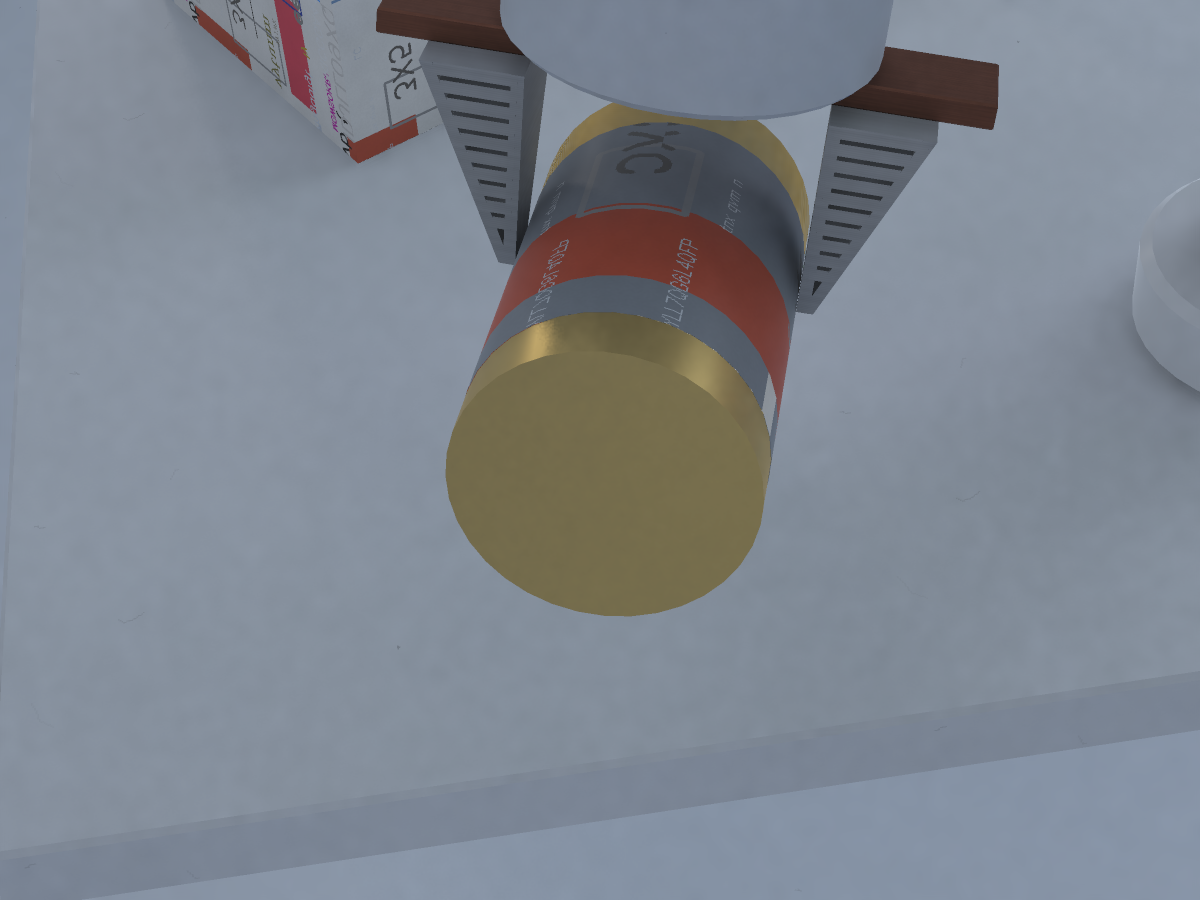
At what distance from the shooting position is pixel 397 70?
0.935 meters

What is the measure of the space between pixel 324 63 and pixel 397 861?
929mm

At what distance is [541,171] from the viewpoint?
0.940 meters

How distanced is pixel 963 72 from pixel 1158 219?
36.3cm

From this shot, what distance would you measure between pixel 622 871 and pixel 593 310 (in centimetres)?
129.8

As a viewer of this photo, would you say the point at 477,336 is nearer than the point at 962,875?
Yes

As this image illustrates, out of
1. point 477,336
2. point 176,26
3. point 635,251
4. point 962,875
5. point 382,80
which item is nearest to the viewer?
point 635,251

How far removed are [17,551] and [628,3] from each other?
42.4 cm

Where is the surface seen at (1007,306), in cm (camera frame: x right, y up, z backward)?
(15.2, 5.3, -86.5)

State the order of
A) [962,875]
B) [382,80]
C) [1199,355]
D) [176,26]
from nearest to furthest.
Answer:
[1199,355] < [382,80] < [176,26] < [962,875]

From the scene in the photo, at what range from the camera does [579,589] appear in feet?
1.585

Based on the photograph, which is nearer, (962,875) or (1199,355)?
(1199,355)

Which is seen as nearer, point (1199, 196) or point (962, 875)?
point (1199, 196)

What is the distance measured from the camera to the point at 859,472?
31.79 inches

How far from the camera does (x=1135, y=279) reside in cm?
84.8

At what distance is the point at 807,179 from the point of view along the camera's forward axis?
92.6 centimetres

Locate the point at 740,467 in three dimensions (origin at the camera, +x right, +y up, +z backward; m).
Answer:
(0.028, -0.003, -0.460)

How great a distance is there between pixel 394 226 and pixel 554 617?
220 mm

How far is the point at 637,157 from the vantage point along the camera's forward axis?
0.518m

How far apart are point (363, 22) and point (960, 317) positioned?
0.260m

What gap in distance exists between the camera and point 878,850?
171.5cm

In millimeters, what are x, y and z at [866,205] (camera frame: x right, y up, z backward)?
(57, 53, -500)

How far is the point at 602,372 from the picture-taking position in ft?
1.484
